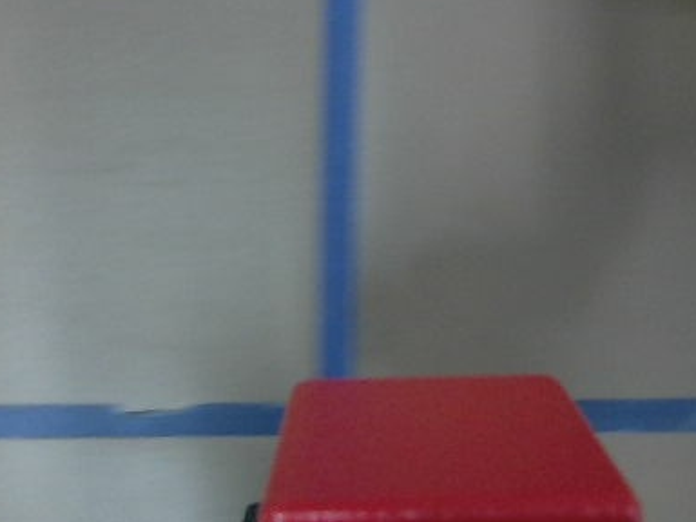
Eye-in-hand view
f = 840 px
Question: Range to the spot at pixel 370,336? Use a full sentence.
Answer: The distance from the camera to the spot at pixel 370,336 is 24.9cm.

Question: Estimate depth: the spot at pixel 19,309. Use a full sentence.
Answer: The spot at pixel 19,309 appears at a camera distance of 25.1cm.

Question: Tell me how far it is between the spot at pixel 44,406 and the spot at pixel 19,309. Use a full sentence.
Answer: The direct distance between the spot at pixel 44,406 and the spot at pixel 19,309 works out to 3.1cm.

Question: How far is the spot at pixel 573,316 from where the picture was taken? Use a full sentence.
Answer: From the look of it, the spot at pixel 573,316 is 24.6cm from the camera.

